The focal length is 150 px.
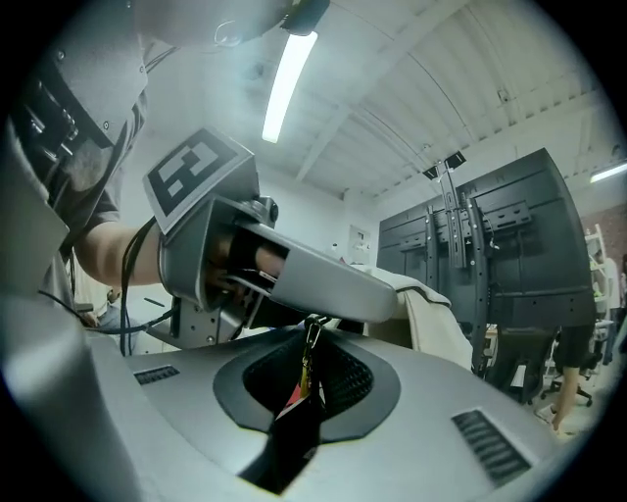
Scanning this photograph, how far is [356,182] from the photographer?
2566mm

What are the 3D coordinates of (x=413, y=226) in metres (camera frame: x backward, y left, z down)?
(-0.870, -0.671, -0.147)

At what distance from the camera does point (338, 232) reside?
2.585m

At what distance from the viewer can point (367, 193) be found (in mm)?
2792

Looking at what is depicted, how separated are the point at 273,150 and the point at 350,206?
5.374ft

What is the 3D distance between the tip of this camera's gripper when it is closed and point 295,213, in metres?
2.359

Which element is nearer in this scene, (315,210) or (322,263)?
(322,263)

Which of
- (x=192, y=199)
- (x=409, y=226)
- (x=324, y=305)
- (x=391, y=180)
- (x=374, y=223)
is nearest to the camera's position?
(x=192, y=199)

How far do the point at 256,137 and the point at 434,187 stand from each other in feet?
10.358

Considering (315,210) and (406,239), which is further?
(315,210)

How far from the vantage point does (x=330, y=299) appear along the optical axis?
0.100 metres

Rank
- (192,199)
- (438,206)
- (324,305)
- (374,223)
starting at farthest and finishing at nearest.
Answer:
(374,223) → (438,206) → (324,305) → (192,199)

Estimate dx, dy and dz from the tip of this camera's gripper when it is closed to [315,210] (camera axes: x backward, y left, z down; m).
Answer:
(-2.403, -0.051, -0.723)

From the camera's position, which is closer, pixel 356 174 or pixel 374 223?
pixel 356 174

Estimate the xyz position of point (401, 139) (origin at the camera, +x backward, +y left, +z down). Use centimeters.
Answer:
(-154.6, -118.1, -147.1)

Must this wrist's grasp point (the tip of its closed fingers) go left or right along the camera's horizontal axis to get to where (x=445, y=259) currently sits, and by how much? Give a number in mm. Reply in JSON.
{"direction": "right", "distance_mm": 637}

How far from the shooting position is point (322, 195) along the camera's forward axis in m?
2.624

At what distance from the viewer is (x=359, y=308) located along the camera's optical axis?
0.103 meters

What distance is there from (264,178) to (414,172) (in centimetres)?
252.2

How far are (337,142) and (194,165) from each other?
2.347 metres

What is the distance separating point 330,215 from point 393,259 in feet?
5.780

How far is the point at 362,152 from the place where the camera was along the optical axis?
1.927m

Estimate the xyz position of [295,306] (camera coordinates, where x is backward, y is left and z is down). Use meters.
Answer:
(-0.098, 0.013, 0.040)

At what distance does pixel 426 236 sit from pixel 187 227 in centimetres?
88.6

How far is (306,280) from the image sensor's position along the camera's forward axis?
0.319 ft

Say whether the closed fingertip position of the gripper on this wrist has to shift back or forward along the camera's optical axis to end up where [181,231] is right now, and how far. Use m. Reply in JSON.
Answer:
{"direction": "back", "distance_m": 0.033}

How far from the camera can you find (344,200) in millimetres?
2735
